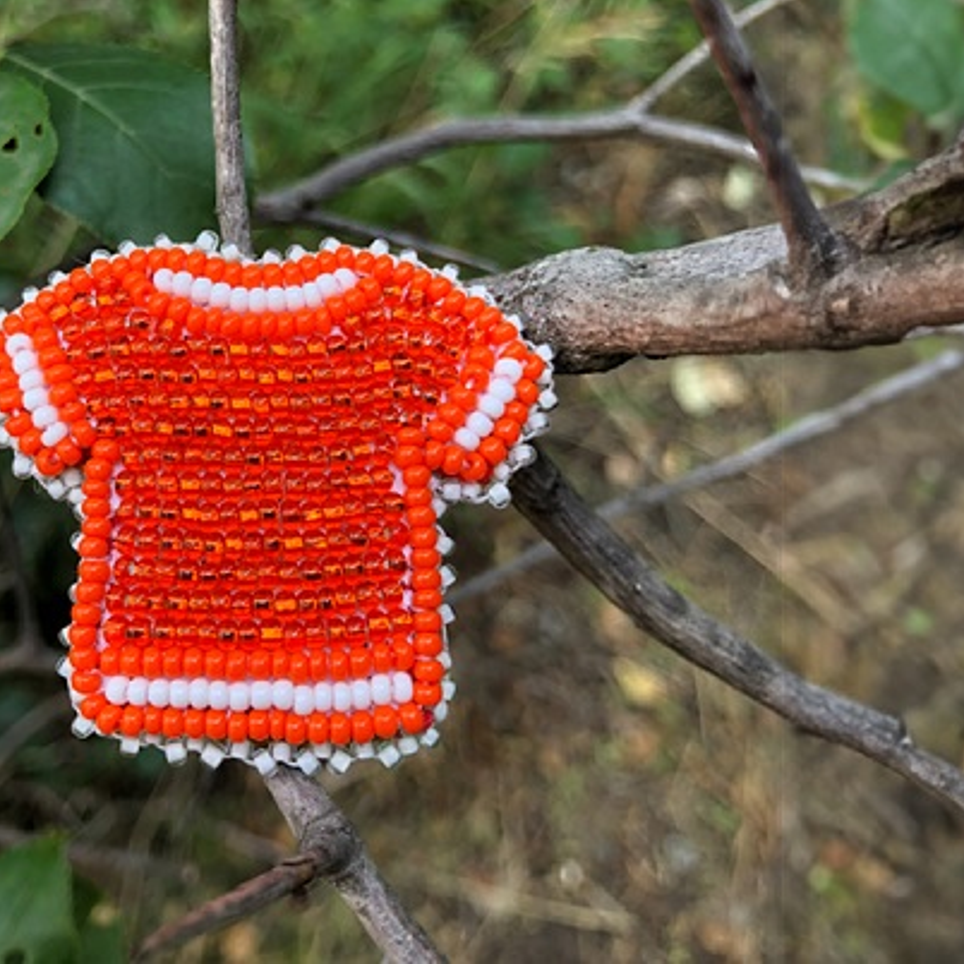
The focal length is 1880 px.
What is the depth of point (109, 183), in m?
0.20
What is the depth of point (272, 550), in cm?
20.1
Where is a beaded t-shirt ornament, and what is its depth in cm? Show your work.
Position in the image: (262, 487)
Opposite edges: (233, 248), (286, 761)
Apparent size = sqrt((286 - 233)^2 + (761 - 248)^2) = 516 px
Real size ≈ 5.4 cm
Distance = focal length * real size / apparent size = 1880 * 5.4 / 516 = 19.7 cm
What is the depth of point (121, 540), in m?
0.20
